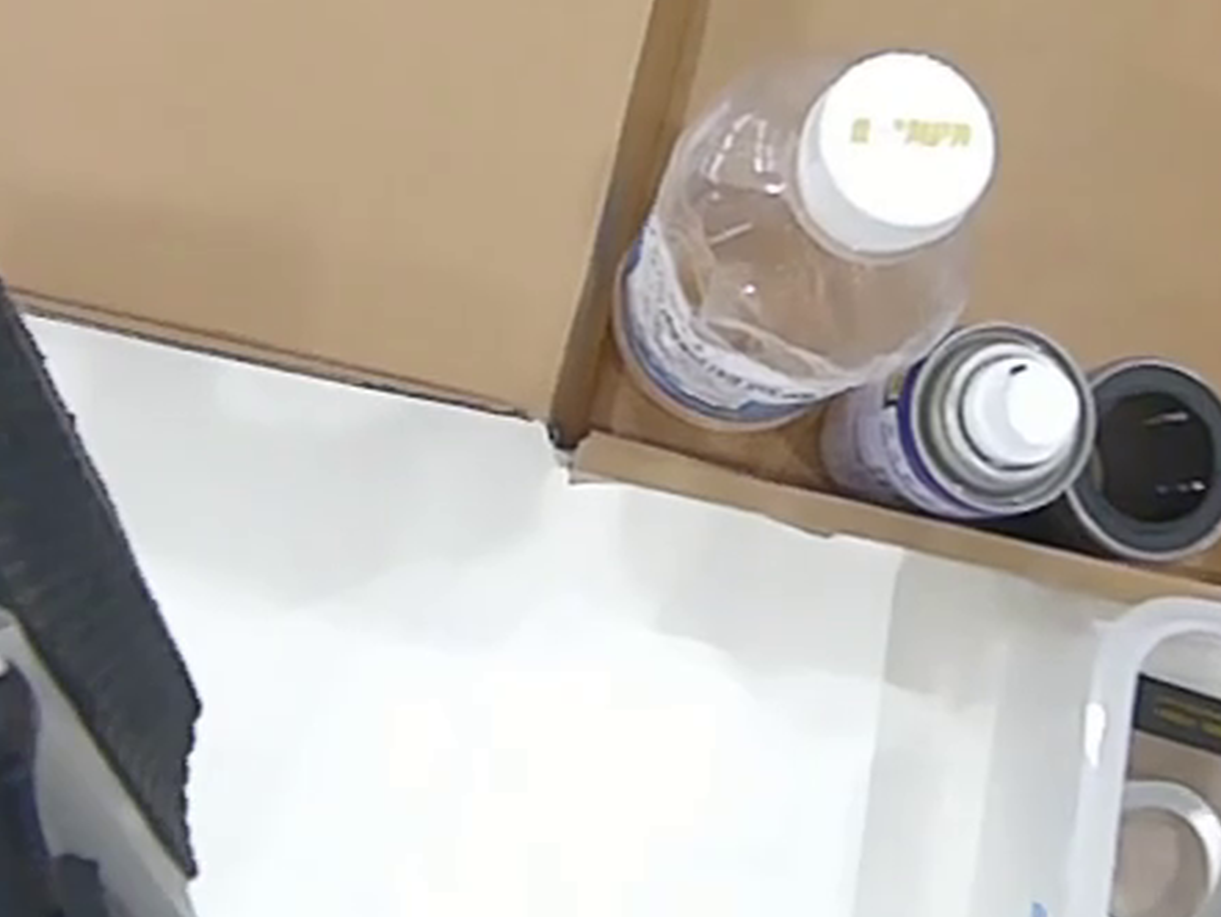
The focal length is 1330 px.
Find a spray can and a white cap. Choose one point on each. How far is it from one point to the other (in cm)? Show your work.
Spray can: pixel (993, 423), depth ≈ 29.7 cm
White cap: pixel (893, 169), depth ≈ 21.1 cm
Offset in the image plane ≈ 5.7 cm
Depth offset = 29.7 - 21.1 = 8.6 cm
Total distance = √(offset in the image plane² + depth offset²) = √(5.7² + 8.6²) = 10.3 cm
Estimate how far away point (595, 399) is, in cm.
37.2
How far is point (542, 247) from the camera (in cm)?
32.1
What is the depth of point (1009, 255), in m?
0.406
